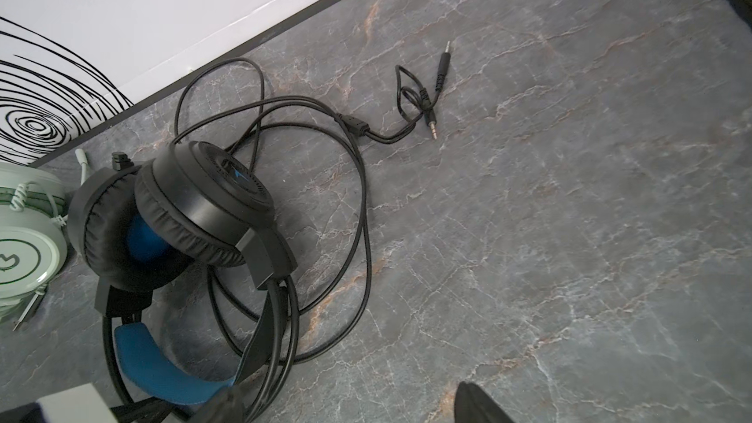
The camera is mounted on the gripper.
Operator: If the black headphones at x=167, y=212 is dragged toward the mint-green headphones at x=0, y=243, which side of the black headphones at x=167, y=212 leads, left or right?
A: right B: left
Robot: B
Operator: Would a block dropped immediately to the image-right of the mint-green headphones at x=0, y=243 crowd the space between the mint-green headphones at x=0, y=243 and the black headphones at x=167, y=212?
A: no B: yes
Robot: B
